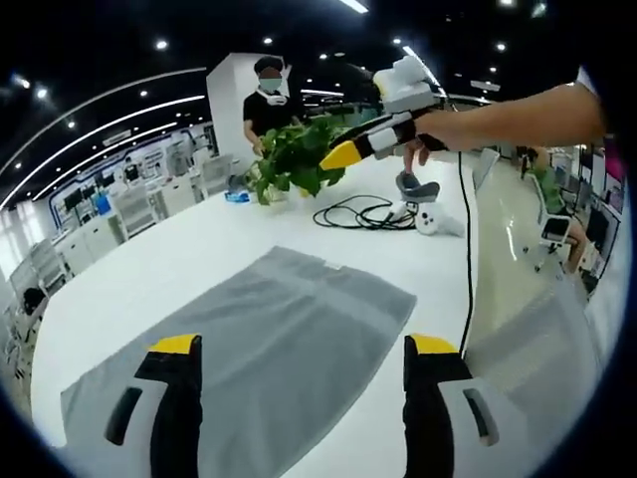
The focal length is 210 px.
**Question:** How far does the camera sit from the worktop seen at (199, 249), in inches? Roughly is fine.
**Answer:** 22 in

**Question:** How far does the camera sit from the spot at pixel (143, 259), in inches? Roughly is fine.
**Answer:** 22 in

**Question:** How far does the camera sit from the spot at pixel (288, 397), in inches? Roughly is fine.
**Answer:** 8 in

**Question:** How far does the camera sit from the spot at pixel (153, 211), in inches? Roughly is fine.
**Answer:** 82 in

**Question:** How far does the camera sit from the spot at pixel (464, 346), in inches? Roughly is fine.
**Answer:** 9 in

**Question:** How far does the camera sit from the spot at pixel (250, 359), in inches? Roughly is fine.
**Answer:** 10 in

